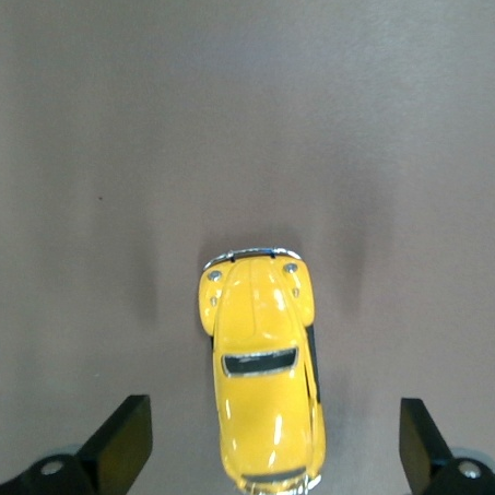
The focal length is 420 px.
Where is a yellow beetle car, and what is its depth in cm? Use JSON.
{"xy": [255, 290], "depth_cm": 16.6}
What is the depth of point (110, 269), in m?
0.180
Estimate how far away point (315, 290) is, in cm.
18.8
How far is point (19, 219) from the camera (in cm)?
17.4
